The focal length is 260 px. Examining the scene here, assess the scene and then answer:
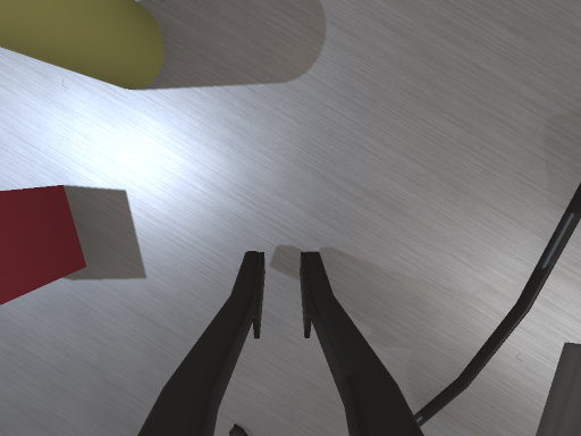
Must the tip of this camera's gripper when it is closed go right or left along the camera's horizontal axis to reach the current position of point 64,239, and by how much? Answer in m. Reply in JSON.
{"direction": "left", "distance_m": 0.090}

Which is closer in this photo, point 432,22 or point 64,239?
point 432,22

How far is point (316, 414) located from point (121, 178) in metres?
0.129

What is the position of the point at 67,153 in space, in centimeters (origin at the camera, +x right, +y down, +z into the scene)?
(-8.9, -2.6, 10.2)

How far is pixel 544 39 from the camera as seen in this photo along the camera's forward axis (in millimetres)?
71

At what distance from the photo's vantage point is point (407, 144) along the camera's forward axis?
0.082 m

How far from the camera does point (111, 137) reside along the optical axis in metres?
0.097

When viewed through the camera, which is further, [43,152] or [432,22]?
[43,152]

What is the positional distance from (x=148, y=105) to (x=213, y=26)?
3.5 cm

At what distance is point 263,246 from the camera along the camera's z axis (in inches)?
3.85

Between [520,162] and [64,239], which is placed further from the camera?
[64,239]

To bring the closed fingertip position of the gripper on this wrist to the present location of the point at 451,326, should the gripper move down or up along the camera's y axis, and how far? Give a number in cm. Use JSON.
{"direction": "down", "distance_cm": 2.4}

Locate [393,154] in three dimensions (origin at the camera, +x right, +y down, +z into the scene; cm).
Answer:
(3.4, -2.1, 8.3)

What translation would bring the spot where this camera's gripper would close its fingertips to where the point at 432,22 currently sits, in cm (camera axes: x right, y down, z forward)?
(4.4, -7.2, -1.7)

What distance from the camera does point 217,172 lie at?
3.69 inches

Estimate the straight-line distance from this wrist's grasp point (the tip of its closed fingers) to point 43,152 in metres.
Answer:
0.106

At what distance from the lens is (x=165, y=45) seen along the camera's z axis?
0.086 meters

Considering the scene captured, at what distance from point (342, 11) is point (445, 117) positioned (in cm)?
4.5

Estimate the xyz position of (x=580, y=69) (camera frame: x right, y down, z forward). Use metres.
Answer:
(0.081, -0.041, 0.071)

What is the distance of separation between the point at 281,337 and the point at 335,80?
9.8cm

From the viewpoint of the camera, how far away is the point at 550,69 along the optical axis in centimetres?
7.2

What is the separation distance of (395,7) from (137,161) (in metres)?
0.100

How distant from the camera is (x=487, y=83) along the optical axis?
0.246 ft

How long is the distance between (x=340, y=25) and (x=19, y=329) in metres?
0.197

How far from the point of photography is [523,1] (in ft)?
0.228
